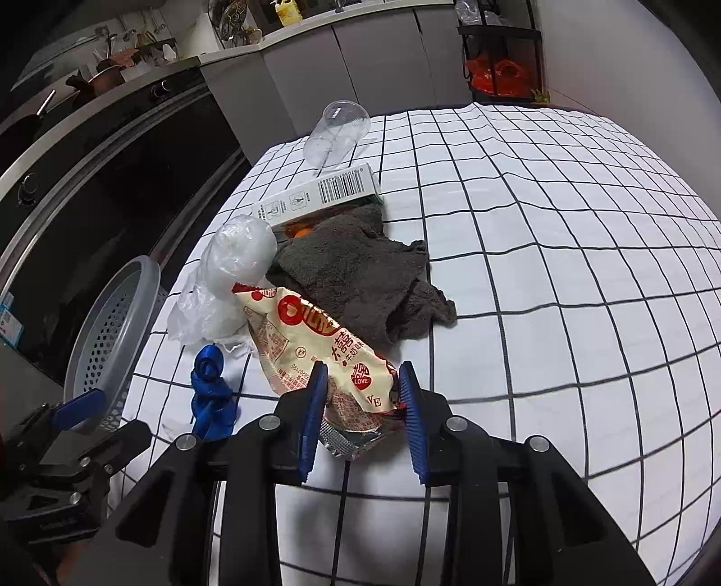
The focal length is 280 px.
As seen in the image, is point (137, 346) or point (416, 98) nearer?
point (137, 346)

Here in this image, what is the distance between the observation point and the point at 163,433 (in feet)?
0.505

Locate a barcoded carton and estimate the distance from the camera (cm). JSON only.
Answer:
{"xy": [325, 193], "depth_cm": 18.8}

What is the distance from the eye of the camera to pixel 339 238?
6.69 inches

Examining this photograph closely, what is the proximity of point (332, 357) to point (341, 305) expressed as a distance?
0.035 meters

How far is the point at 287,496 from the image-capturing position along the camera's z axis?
114 mm

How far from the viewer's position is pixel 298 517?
0.107 meters

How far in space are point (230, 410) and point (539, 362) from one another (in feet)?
0.580

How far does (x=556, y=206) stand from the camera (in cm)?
17.6

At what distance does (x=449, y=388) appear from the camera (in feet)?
0.417

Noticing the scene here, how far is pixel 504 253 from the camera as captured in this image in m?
0.162

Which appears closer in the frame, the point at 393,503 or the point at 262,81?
the point at 393,503

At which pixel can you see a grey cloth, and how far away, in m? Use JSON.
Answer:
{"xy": [360, 275], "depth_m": 0.164}

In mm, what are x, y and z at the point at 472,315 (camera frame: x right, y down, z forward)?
(61, 4, 145)

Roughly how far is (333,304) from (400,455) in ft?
0.282

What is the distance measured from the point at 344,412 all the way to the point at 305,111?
56.15 inches

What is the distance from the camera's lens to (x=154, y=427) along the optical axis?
159 mm

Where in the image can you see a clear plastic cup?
(335, 131)

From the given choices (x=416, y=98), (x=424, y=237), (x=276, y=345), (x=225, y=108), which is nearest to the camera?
(x=276, y=345)

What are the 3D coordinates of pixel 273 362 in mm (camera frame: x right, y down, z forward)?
(-45, 28, 135)

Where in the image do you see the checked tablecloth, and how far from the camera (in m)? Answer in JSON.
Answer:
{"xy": [563, 280], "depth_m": 0.138}
